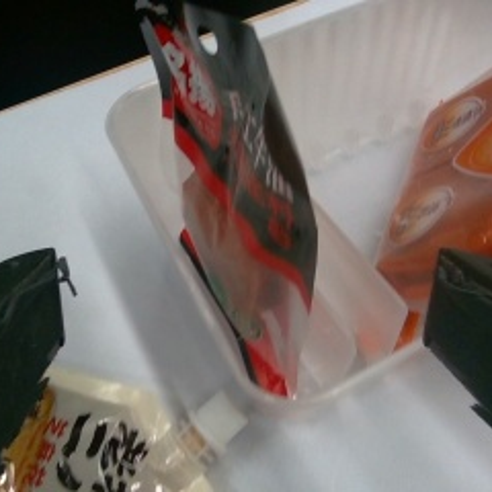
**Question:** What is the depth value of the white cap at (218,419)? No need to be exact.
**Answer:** Its depth is about 18 centimeters.

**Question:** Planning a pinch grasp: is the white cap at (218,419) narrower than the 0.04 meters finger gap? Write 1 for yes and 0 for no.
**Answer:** 1

